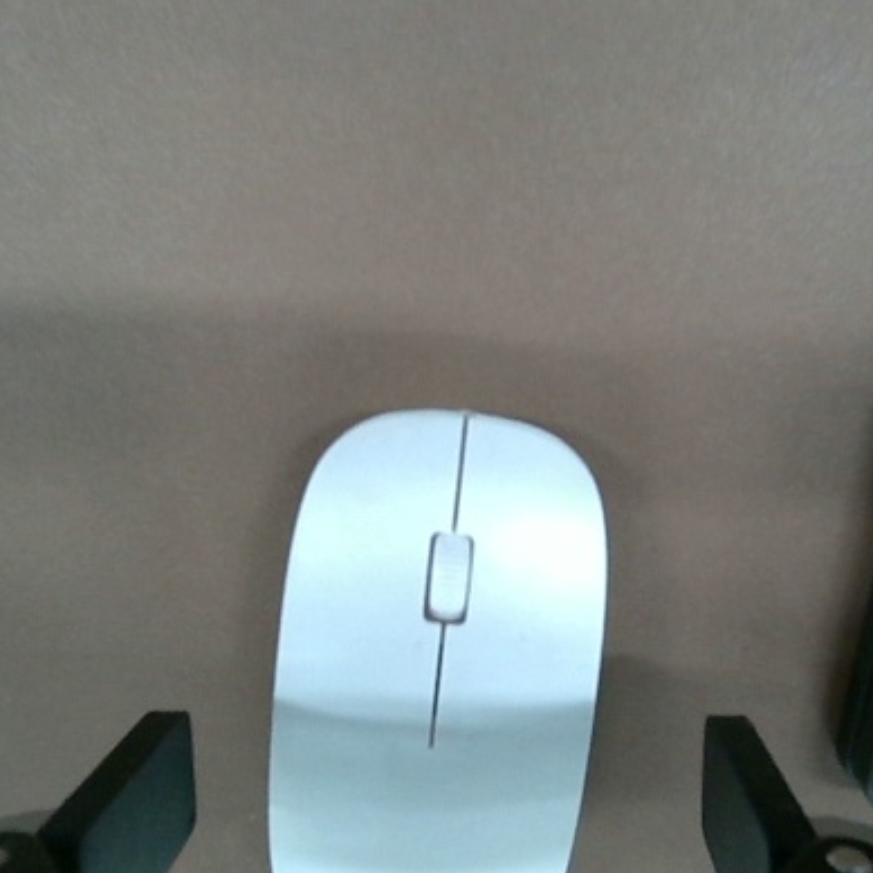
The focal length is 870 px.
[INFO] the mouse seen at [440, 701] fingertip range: 0.02 metres
